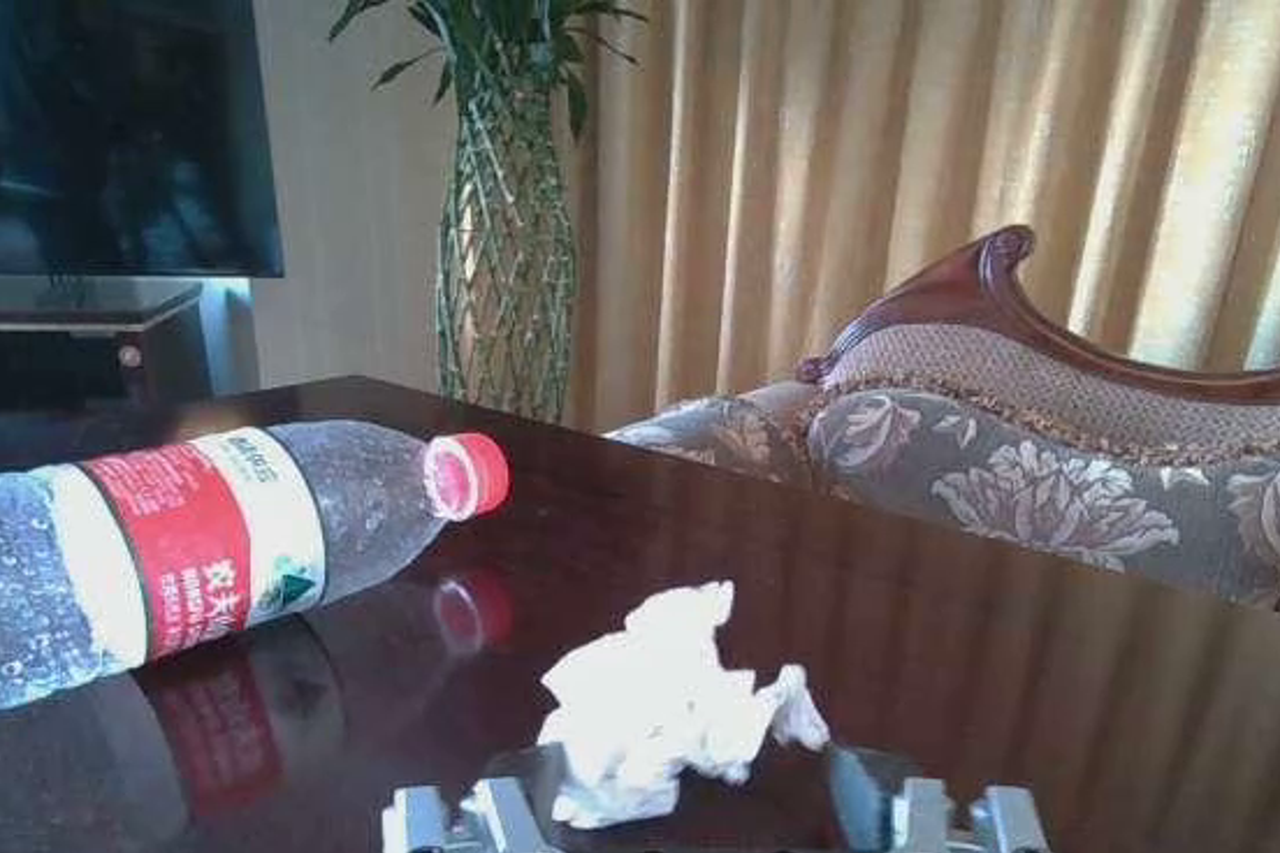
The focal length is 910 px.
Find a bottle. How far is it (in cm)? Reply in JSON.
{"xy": [68, 573], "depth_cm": 23.9}
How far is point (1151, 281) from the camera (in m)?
1.816
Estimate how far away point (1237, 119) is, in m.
1.644
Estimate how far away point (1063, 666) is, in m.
0.294
